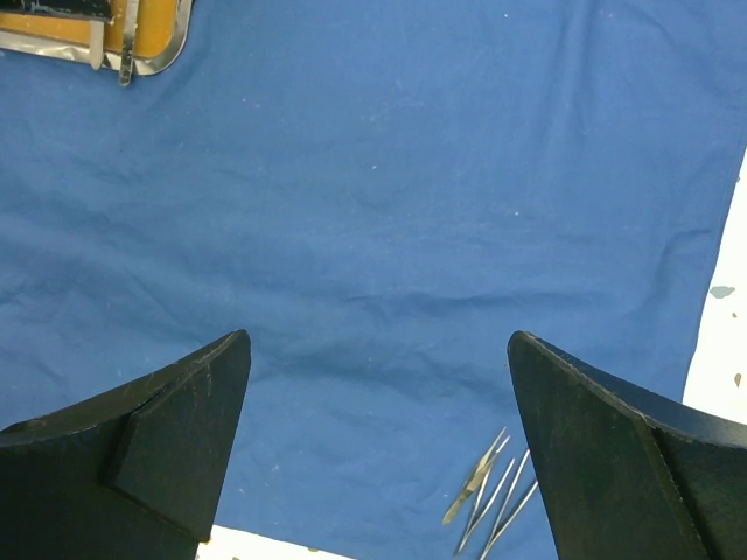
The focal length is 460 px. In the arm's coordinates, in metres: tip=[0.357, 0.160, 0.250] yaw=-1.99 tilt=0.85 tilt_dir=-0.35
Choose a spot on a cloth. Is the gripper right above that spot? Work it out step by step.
Cloth: at (388, 186)
Going straight down, the gripper lands at: (401, 302)
Offset right in the image ≈ -0.011 m
Offset up in the image ≈ 0.095 m
Image right, in the arm's axes = (cos(yaw), sin(yaw)) = (cos(-1.99), sin(-1.99)) = (-0.407, -0.913)
Image up, in the arm's axes = (-sin(yaw), cos(yaw)) = (0.913, -0.407)
Move = offset right × image right + offset up × image up = -0.011 × (-0.407, -0.913) + 0.095 × (0.913, -0.407) = (0.091, -0.029) m
New position = tip + move = (0.357, 0.160) + (0.091, -0.029) = (0.448, 0.131) m
Length of the move = √(0.091² + (-0.029)²) = 0.096 m
Lined up (within 0.02 m)? 0.096 ≥ 0.02, so no
